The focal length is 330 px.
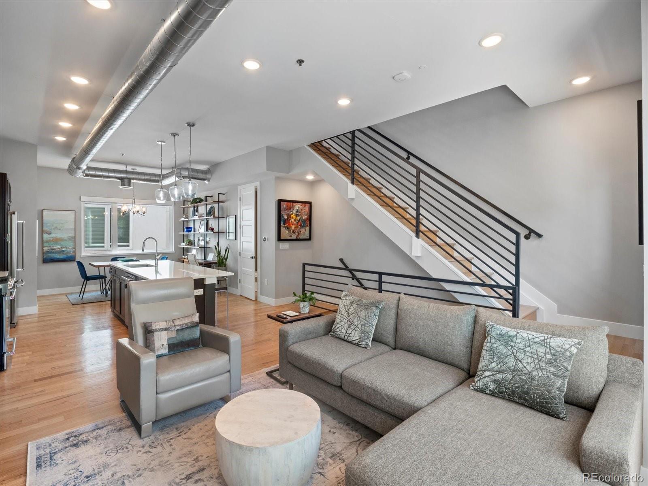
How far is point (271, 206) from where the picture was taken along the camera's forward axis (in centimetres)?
656

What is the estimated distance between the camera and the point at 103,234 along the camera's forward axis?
8.41 meters

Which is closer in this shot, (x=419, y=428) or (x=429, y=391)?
(x=419, y=428)

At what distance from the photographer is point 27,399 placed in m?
2.90

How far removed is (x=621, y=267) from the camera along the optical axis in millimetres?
3746

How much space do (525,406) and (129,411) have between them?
2751 mm

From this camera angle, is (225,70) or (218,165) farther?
(218,165)

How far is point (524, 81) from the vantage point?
11.1 ft

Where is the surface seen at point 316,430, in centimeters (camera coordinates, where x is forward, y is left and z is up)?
(175, 4, -98)

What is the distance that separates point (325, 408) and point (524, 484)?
1659mm

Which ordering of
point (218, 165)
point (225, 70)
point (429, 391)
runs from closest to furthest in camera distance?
point (429, 391), point (225, 70), point (218, 165)

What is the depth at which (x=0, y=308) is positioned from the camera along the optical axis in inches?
136

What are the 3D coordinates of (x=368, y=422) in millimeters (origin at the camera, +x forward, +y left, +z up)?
(2209, -293, -1183)

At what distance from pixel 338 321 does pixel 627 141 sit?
373 cm

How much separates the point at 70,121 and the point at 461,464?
5.75 metres

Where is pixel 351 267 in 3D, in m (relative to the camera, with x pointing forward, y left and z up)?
(6.41, -0.52, -0.46)

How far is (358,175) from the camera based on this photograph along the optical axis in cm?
542

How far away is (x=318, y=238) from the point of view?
7.11 m

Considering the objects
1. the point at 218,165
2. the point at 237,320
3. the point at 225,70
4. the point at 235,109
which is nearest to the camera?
the point at 225,70

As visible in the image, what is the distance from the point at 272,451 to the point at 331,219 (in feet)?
17.9

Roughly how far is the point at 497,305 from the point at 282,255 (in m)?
4.04

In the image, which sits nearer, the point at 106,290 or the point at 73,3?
the point at 73,3

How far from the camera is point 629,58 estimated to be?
3.03 meters
